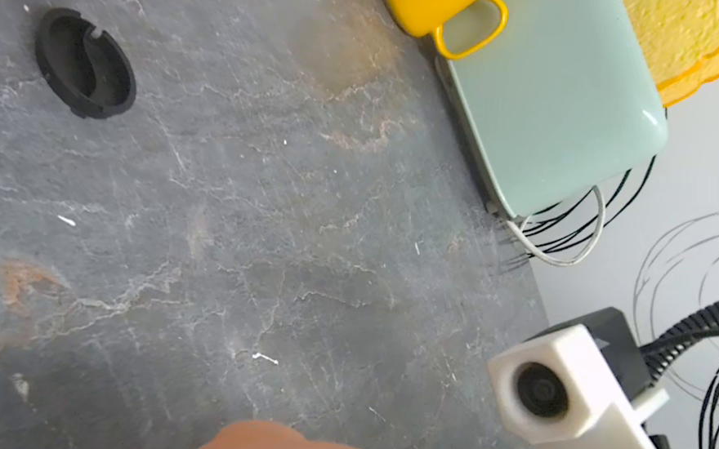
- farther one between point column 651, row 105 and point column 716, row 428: point column 716, row 428
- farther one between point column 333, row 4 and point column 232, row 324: point column 333, row 4
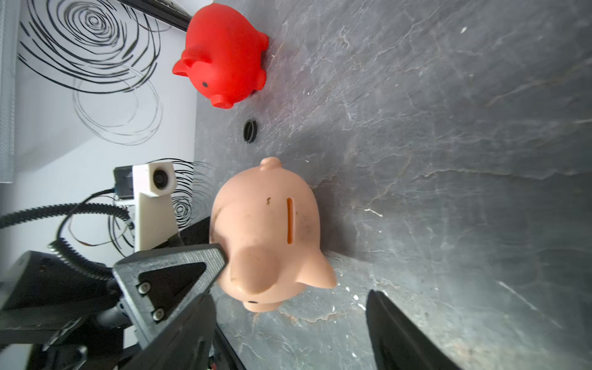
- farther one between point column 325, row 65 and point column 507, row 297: point column 325, row 65
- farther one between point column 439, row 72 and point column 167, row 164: point column 167, row 164
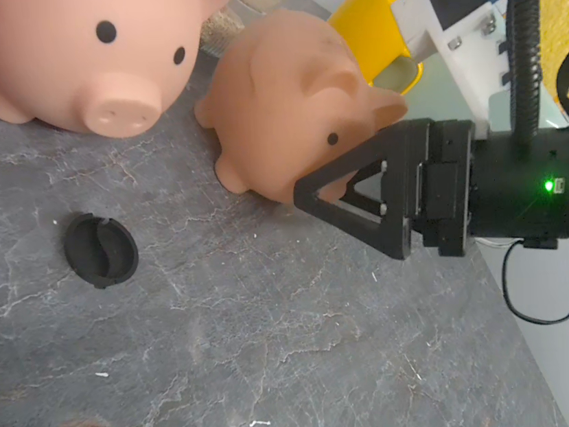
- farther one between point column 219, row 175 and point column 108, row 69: point column 219, row 175
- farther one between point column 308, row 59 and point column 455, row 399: point column 455, row 399
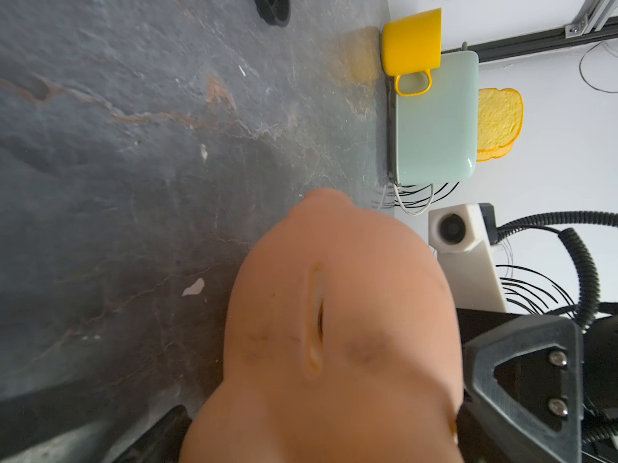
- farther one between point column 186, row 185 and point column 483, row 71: point column 483, row 71
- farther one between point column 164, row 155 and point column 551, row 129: point column 551, row 129
